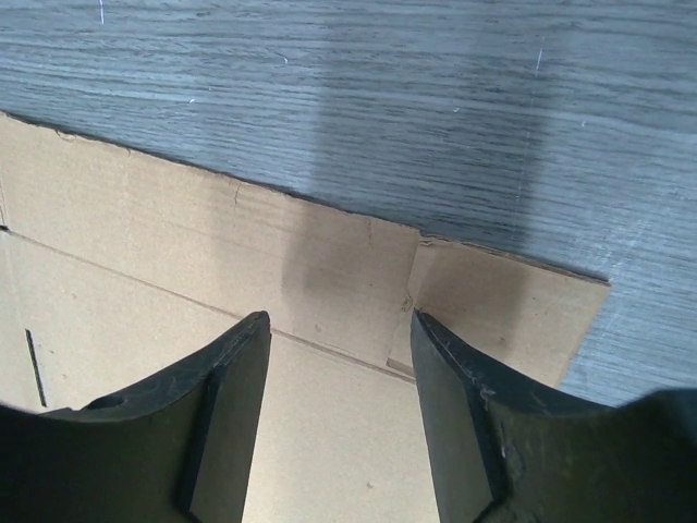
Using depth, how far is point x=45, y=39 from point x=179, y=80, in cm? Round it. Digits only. 6
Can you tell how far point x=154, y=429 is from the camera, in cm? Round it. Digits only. 6
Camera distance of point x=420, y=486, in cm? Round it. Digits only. 19
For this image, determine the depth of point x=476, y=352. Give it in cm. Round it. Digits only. 10
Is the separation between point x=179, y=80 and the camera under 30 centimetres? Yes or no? yes
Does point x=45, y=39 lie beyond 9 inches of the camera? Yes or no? no
